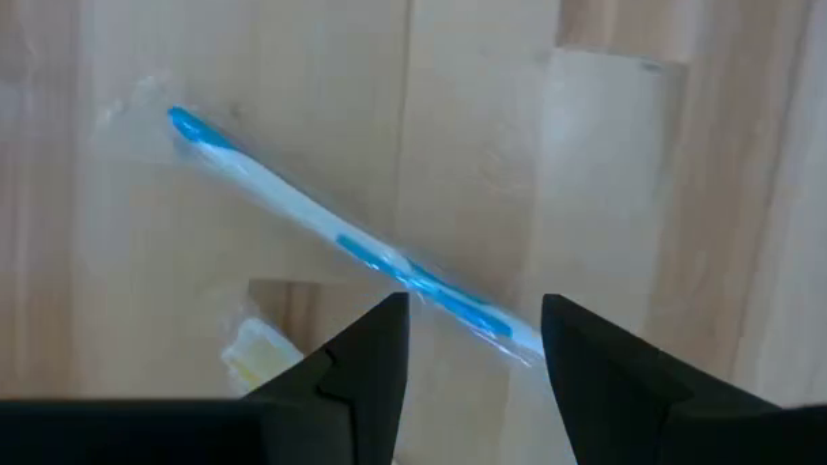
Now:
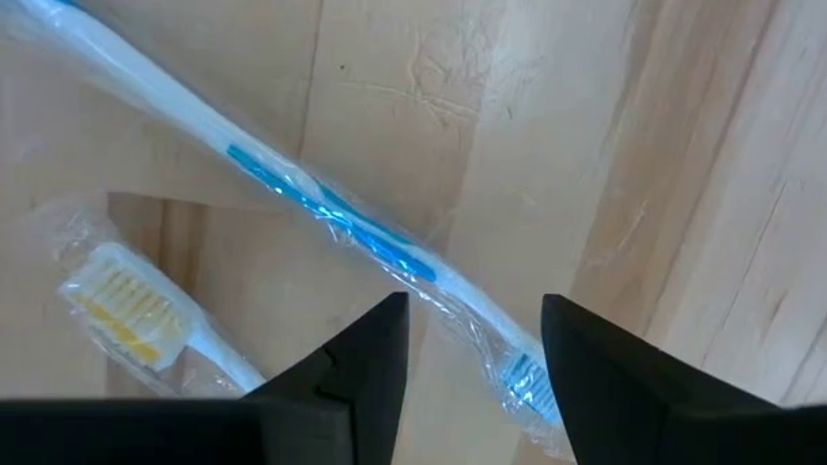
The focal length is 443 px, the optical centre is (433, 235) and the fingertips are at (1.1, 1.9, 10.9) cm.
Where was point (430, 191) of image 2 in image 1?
[501, 257]
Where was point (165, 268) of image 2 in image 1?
[290, 334]
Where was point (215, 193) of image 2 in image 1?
[327, 274]
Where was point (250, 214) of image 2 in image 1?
[354, 288]
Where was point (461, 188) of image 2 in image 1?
[528, 252]
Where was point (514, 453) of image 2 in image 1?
out of view
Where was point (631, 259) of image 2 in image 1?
[700, 309]
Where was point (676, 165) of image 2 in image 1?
[729, 216]
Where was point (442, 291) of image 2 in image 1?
[519, 345]
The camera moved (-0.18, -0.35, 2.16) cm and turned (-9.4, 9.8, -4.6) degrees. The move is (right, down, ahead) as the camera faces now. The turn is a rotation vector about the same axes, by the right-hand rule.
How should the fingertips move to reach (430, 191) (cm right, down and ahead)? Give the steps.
Same point in image 1: (501, 257)
Lens distortion: small
Without the rotation = (501, 257) rotated by (9.4, -9.8, 4.6) degrees = (426, 186)
Parallax in y = 186 − 191 = -5 px, too small to triangulate
Depth ≈ 12.4 cm
Right of the camera = (x − centre x) × depth / focal length = (430 − 433) × 12.4 / 443 = -0.1 cm
Down from the camera = (y − centre y) × depth / focal length = (191 − 235) × 12.4 / 443 = -1.2 cm
From the fingertips = (right, down, depth) − fingertips = (-0.1, -1.2, 12.4) − (1.1, 1.9, 10.9) = (-1.2, -3.1, 1.5) cm
Between the fingers? no
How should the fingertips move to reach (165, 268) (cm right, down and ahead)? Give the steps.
Same point in image 1: (290, 334)
Lens distortion: small
Without the rotation = (290, 334) rotated by (9.4, -9.8, 4.6) degrees = (200, 249)
Parallax in x = 200 − 165 = 35 px
Pixels from centre = 200 − 433 = -233 px
Depth = (focal length × move right − pixels from centre × move ahead) / parallax = (443 × (-0.18) − (-233) × 2.16) / 35 = (-79.74 − (-503.28)) / 35 = 423.54 / 35 = 12.1 cm
Right of the camera = (x − centre x) × depth / focal length = (165 − 433) × 12.1 / 443 = -7.3 cm
Down from the camera = (y − centre y) × depth / focal length = (268 − 235) × 12.1 / 443 = 0.9 cm
From the fingertips = (right, down, depth) − fingertips = (-7.3, 0.9, 12.1) − (1.1, 1.9, 10.9) = (-8.4, -1.0, 1.2) cm
Between the fingers? no
